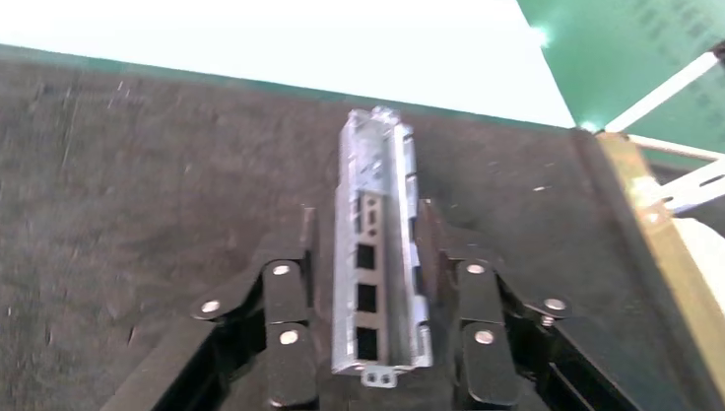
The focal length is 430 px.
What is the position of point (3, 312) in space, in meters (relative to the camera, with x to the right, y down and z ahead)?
(-0.118, 0.035, 0.134)

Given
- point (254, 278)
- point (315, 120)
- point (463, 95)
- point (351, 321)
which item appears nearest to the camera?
point (254, 278)

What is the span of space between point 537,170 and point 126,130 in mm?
245

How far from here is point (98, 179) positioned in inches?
6.67

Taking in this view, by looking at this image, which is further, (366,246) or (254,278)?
(366,246)

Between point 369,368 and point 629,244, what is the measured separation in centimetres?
21.9

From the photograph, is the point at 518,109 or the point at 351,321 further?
the point at 518,109

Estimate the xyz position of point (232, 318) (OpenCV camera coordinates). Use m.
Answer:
(-0.031, 0.027, 0.100)

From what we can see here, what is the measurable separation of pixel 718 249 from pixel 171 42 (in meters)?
0.492

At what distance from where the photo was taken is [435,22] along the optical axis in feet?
1.551

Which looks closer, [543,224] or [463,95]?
[543,224]

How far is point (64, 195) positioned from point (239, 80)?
10.6 centimetres

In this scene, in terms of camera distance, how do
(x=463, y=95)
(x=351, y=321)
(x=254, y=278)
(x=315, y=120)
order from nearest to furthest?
(x=254, y=278), (x=351, y=321), (x=315, y=120), (x=463, y=95)

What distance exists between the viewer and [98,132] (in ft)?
0.590

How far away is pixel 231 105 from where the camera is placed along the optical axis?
21.6 cm

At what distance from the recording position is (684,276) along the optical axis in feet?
0.941

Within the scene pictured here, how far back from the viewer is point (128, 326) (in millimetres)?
147

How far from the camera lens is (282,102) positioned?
0.231m

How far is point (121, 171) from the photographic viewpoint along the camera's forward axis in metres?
0.175

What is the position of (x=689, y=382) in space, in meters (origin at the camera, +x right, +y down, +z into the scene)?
(0.186, 0.101, 0.249)

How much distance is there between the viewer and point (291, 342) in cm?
9.0

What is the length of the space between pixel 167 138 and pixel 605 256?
0.262m

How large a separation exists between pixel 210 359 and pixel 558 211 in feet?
0.805
